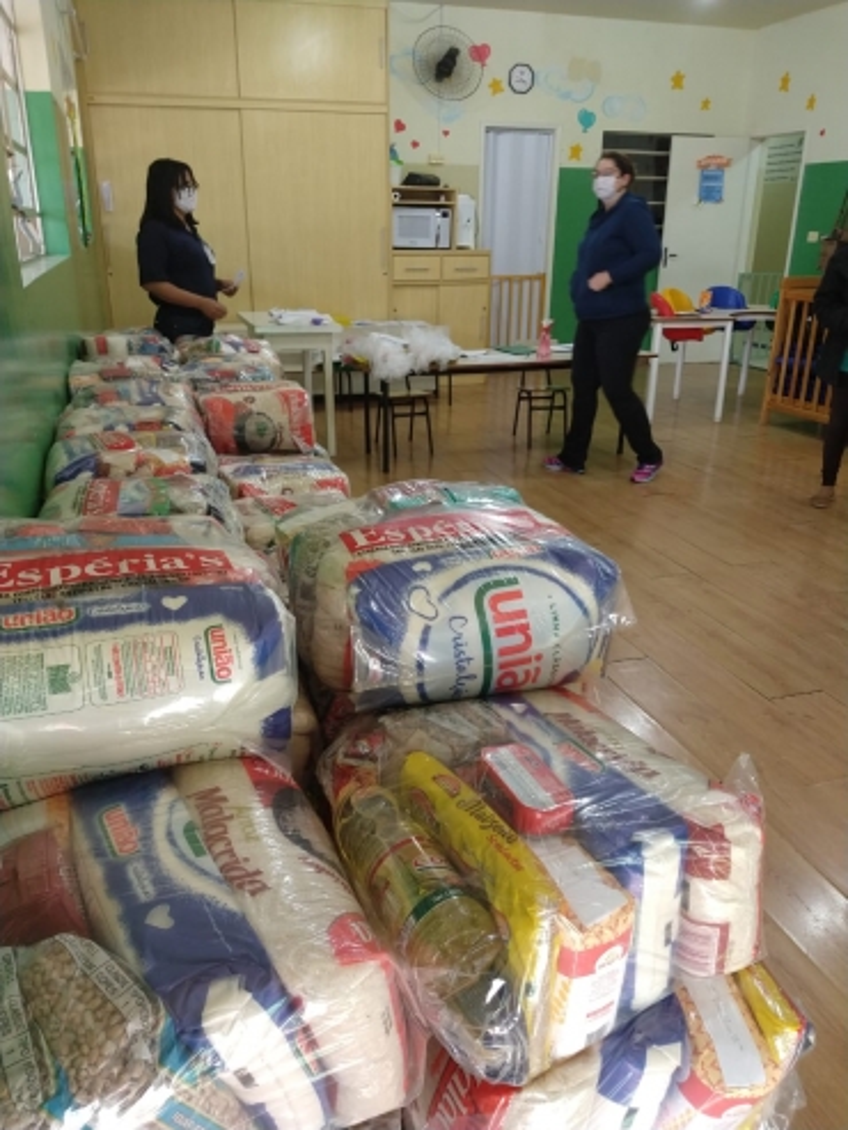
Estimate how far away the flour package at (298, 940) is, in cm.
66.8
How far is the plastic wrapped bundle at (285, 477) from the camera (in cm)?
229.5
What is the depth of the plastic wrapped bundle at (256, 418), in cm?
260.4
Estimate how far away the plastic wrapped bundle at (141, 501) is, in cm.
142.7
